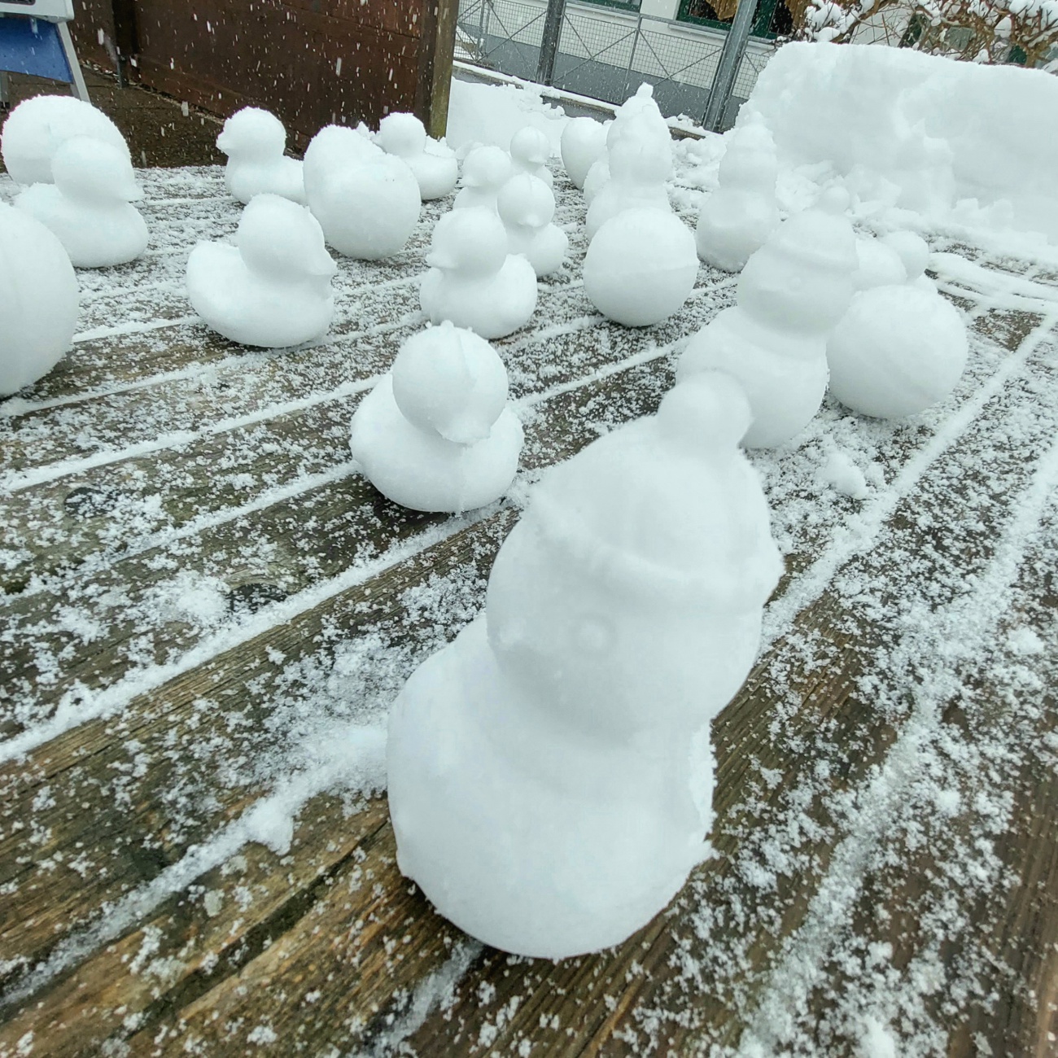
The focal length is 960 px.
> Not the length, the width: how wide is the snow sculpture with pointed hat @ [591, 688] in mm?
48 mm.
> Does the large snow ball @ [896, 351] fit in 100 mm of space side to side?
Yes.
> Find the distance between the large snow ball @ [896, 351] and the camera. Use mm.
399 mm.
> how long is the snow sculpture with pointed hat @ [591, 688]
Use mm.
109 mm.
